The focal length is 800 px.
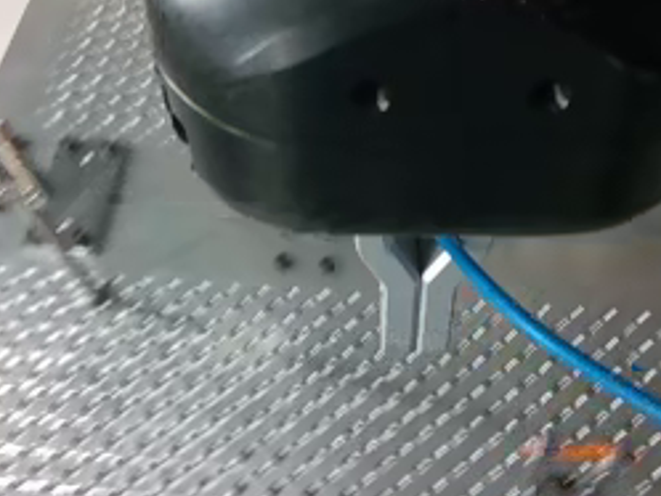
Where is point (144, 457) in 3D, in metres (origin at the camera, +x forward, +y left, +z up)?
(0.469, 0.108, -0.122)

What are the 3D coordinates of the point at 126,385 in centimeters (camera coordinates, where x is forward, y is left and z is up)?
(49.6, 12.6, -8.5)

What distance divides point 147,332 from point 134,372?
28 millimetres

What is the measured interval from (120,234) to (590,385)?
0.325 meters

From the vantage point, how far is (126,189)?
58.4cm

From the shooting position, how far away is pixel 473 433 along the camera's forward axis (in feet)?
1.516

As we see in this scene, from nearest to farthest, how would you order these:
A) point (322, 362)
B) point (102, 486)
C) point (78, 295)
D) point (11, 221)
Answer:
1. point (102, 486)
2. point (322, 362)
3. point (78, 295)
4. point (11, 221)

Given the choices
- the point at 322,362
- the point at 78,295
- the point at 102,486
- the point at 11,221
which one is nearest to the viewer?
the point at 102,486

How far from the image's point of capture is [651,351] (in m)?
0.482

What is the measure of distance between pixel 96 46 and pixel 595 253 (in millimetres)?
425

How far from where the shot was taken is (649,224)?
53.3 centimetres

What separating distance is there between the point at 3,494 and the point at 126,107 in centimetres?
30.1

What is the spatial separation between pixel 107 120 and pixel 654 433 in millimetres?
442

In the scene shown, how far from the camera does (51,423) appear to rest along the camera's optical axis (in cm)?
48.5

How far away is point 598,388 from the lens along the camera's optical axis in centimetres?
47.3

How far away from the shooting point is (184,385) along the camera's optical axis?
493 mm

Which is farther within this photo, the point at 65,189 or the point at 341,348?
the point at 65,189

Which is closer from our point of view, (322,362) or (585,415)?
(585,415)

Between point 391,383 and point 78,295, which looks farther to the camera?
point 78,295

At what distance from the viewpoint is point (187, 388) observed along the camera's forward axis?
0.492m

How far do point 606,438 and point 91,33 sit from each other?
50.7cm

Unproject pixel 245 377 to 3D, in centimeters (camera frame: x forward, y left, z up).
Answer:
(49.4, 5.2, -8.0)

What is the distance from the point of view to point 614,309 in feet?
1.640
